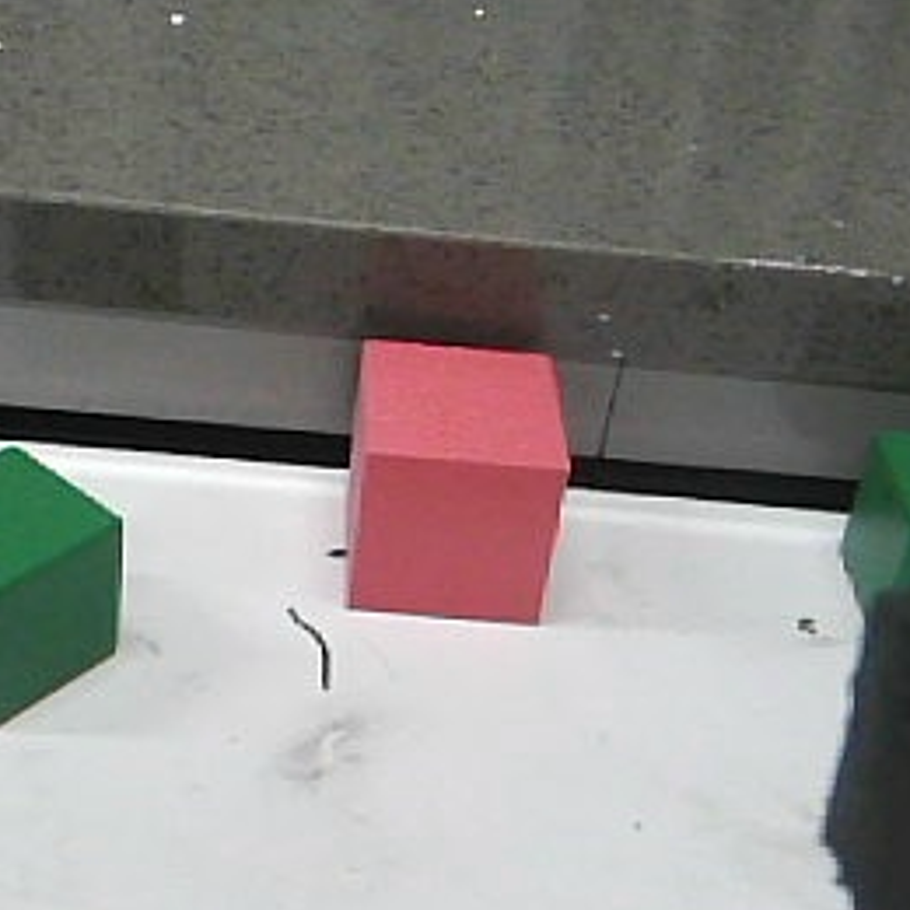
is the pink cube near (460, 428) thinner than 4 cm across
nope
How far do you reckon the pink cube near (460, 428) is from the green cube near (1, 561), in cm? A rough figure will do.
14 cm
